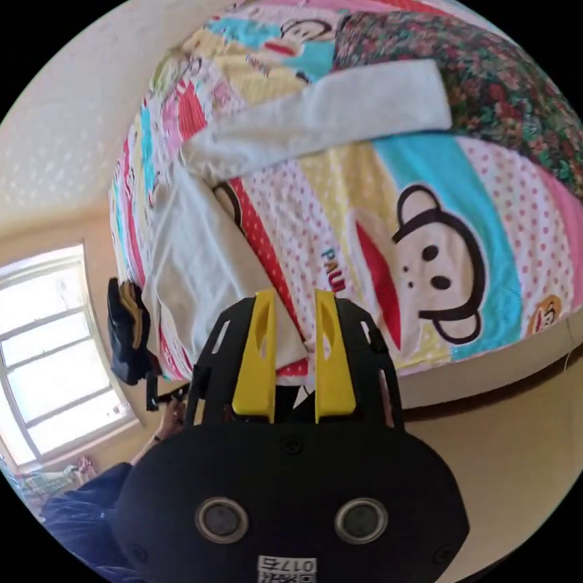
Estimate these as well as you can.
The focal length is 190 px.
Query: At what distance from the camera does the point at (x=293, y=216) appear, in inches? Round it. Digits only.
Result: 11
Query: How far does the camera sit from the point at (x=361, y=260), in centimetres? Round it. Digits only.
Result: 24
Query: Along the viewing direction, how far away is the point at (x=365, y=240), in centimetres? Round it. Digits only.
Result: 23
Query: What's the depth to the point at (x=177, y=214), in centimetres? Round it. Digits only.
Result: 48
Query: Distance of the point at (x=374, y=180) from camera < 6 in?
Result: Nope.
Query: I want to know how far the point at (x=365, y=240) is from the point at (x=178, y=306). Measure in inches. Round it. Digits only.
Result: 22
